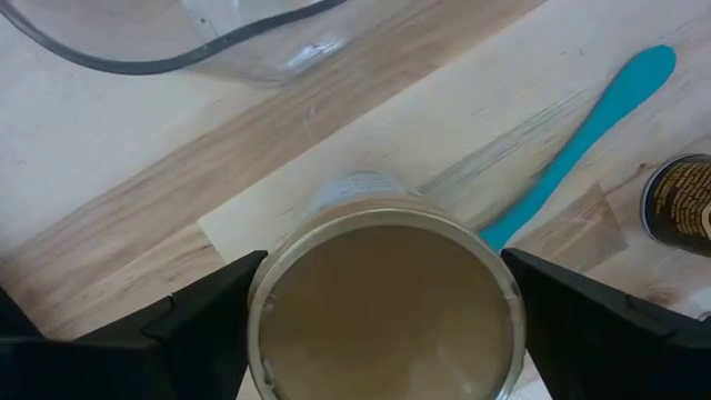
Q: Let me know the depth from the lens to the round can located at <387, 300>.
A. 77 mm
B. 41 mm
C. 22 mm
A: A. 77 mm
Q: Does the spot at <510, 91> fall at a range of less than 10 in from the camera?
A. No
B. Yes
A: B. Yes
